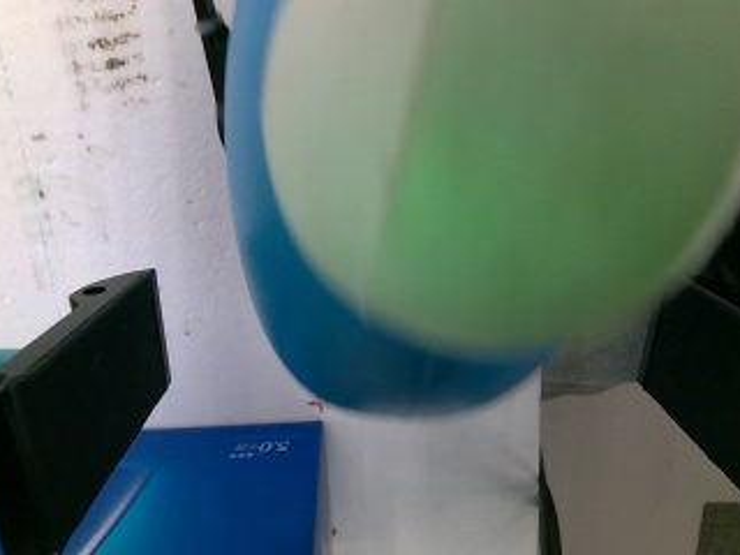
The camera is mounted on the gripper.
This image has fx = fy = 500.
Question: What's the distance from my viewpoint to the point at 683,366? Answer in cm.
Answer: Roughly 9.1 cm.

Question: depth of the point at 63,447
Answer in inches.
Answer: Roughly 2.6 in.

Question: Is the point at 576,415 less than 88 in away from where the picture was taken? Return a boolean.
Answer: True

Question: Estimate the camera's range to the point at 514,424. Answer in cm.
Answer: Roughly 33.2 cm.

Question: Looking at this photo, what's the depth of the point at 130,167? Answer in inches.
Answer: Roughly 11.1 in.

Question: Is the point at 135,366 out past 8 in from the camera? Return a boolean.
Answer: False

